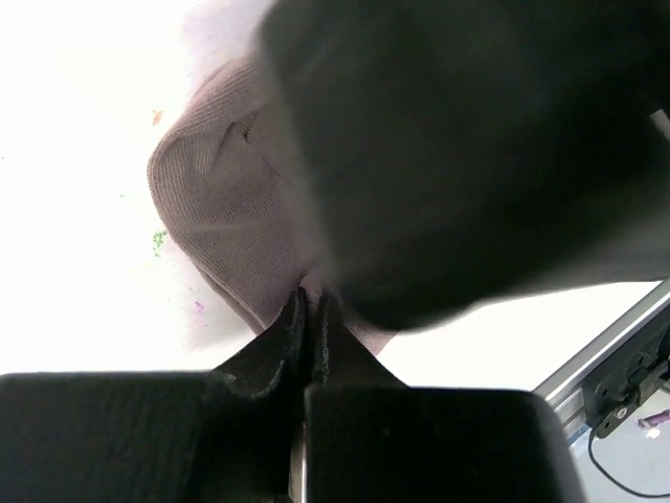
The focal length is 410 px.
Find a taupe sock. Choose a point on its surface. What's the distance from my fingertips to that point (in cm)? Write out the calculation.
Where the fingertips would meet: at (317, 303), depth ~ 14.9 cm
Taupe sock: at (224, 196), depth ~ 13.2 cm
Ahead = object depth - fingertip depth = 13.2 - 14.9 = -1.7 cm
Right of the fingertips ~ -2.9 cm
Down from the fingertips ~ -3.6 cm
Straight-line distance = sqrt(ahead**2 + right**2 + down**2) = sqrt((-1.7)**2 + (-2.9)**2 + (-3.6)**2) = 4.9 cm
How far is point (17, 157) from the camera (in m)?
0.115
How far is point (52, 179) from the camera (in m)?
0.121
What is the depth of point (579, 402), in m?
0.304
